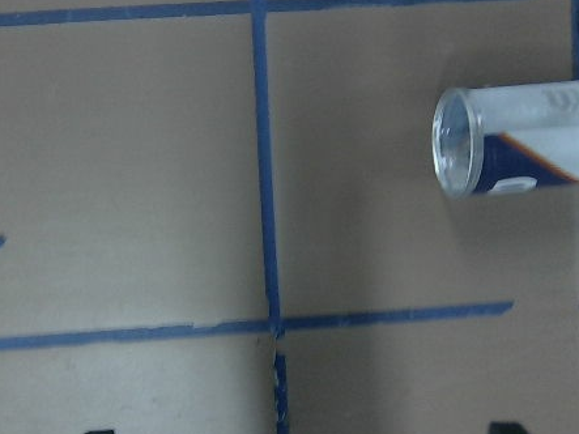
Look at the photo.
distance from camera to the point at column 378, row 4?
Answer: 461mm
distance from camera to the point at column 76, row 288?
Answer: 446mm
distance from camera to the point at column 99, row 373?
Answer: 450mm
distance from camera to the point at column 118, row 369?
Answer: 451mm
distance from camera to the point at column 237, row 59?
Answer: 452mm
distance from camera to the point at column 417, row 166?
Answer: 468mm
